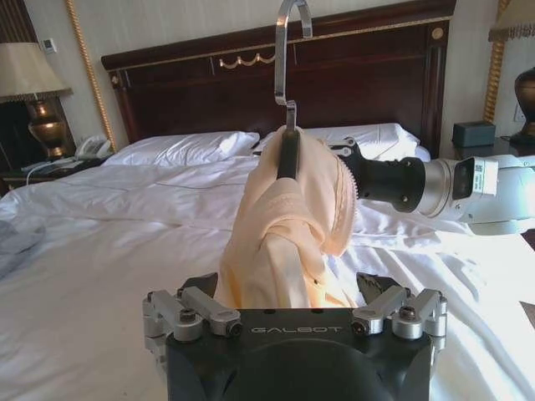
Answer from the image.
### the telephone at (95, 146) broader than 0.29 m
Nope

